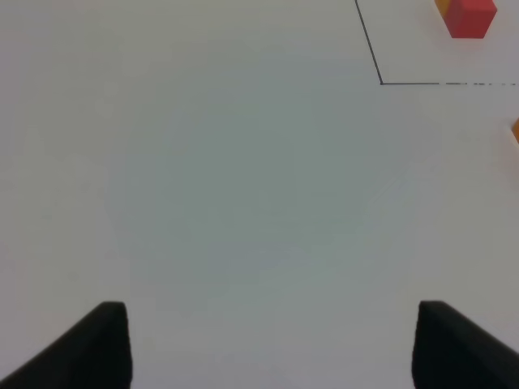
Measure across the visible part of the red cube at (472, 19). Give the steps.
Real size ~ 5.4 cm
Endpoints: (445, 19), (491, 19)
Apparent size = 491 - 445 = 46 px
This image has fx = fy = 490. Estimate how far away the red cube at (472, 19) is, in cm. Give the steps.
Distance from the camera = focal length * real size / apparent size = 490 * 5.4 / 46 = 57.5 cm
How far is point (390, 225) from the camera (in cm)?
42.2
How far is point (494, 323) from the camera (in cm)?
37.3
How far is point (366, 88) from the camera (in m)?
0.54
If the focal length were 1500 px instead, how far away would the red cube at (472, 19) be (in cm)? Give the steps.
Distance from the camera = focal length * real size / apparent size = 1500 * 5.4 / 46 = 176.1 cm
